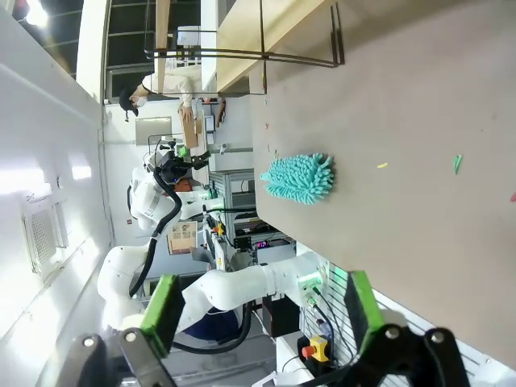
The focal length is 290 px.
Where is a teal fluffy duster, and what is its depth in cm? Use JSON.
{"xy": [301, 179], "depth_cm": 63.1}
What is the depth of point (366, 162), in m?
0.489
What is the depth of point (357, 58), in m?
0.462
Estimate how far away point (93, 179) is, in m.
4.605
